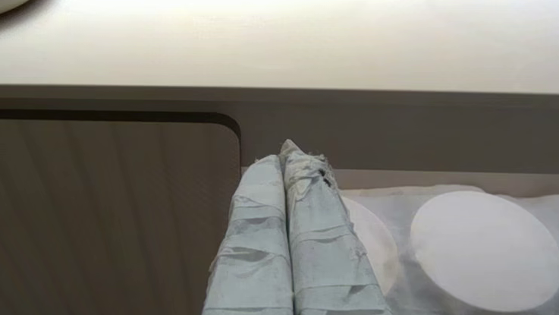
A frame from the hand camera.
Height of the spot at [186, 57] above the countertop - 0 cm
